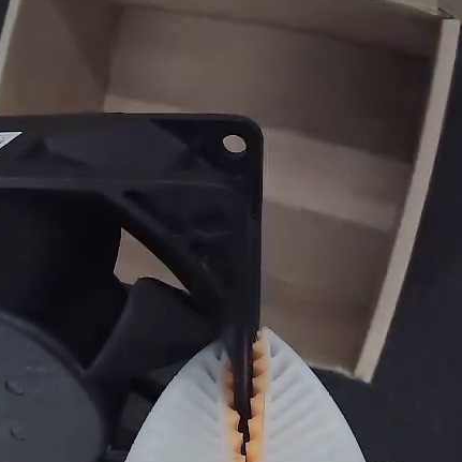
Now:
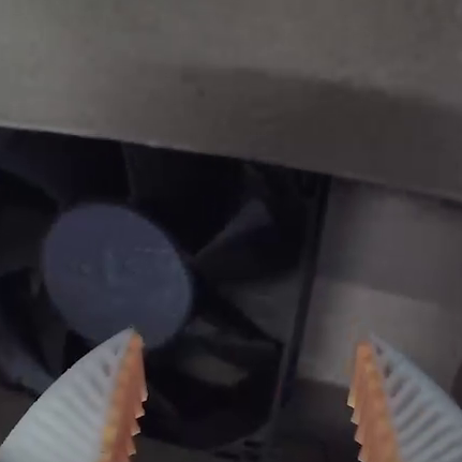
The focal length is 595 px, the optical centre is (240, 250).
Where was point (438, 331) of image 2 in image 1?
[384, 178]
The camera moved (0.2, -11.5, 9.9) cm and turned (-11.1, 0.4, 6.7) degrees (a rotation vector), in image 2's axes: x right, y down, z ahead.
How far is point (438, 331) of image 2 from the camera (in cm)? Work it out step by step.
In image 1: (384, 178)
Lens distortion: too large to triangulate
Estimated depth ≈ 15.7 cm
